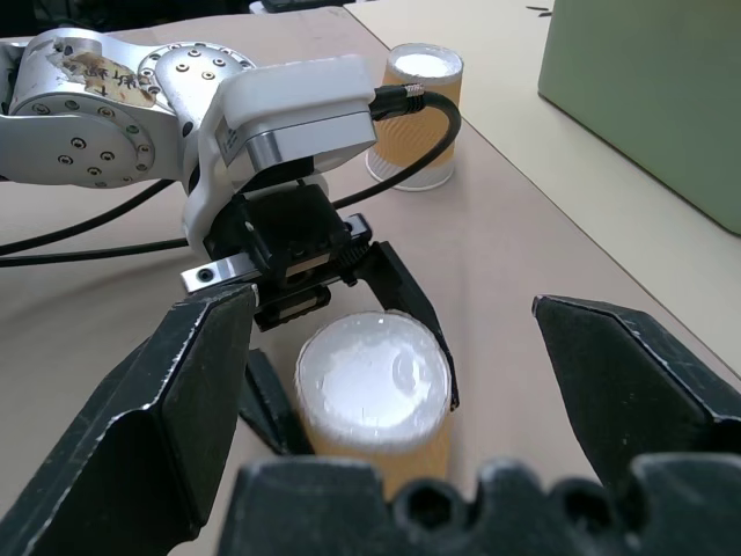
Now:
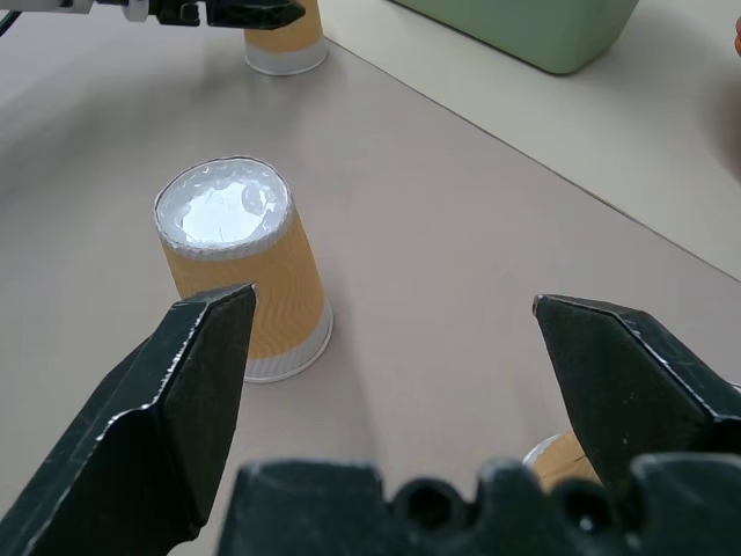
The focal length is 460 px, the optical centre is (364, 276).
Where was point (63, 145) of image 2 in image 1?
hidden
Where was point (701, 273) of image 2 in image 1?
out of view
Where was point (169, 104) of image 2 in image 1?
hidden
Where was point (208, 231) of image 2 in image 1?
[374, 421]
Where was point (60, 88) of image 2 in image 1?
hidden
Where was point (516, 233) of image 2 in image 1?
hidden
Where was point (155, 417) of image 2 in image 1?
on the gripper
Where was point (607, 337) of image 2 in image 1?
on the gripper
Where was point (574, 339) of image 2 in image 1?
on the gripper
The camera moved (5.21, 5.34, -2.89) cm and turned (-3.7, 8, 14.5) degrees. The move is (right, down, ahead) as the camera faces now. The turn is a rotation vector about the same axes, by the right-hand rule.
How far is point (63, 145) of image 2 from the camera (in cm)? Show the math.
Same point in image 1: hidden, so can't triangulate
Depth ≈ 33.2 cm
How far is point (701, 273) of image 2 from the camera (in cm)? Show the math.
Same point in image 1: out of view, so can't triangulate
Depth ≈ 25.5 cm
